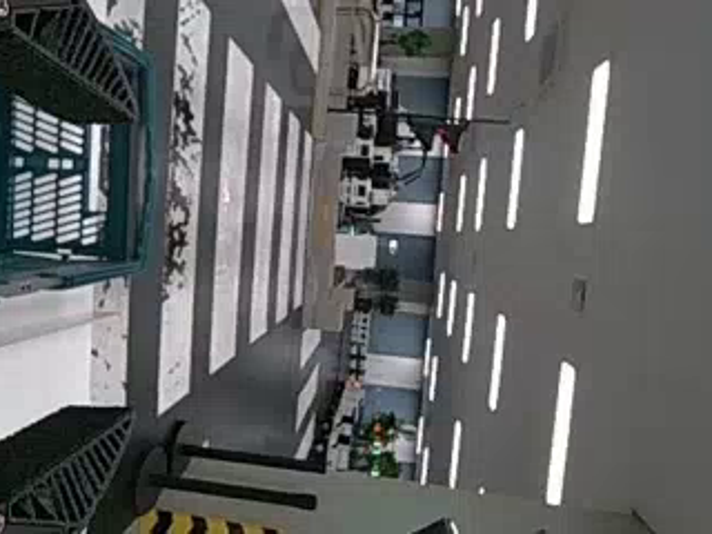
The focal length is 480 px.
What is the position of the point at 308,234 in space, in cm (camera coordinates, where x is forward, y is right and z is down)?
(664.9, -67.1, -44.6)

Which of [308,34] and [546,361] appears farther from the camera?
[308,34]

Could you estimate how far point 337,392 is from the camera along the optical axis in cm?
1219.8

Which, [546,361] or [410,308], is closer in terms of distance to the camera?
[546,361]

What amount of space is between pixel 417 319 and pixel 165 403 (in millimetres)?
13427

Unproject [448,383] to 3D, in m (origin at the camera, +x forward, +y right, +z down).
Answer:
(10.340, 1.919, 2.462)

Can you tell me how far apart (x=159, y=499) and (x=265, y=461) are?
59.7 centimetres

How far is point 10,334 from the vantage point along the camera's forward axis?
18.28 inches

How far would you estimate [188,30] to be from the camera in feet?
8.036

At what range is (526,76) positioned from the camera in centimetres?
628.9

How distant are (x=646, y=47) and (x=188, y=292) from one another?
133.32 inches

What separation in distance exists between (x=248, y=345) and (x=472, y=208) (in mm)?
6371

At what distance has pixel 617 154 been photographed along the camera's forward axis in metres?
3.638

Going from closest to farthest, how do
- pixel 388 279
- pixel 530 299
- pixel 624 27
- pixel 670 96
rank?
pixel 670 96 → pixel 624 27 → pixel 530 299 → pixel 388 279

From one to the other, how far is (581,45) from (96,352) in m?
4.726

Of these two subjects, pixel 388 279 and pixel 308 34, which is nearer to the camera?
pixel 308 34

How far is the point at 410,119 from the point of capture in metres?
6.411

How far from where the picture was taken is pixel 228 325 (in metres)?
3.515

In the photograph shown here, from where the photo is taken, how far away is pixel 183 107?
2488mm

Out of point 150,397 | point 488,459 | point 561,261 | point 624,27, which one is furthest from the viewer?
point 488,459

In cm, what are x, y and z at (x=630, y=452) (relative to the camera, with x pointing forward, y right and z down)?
(306.5, 166.8, 113.6)

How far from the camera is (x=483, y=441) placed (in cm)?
678.3

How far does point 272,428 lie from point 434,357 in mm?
8323
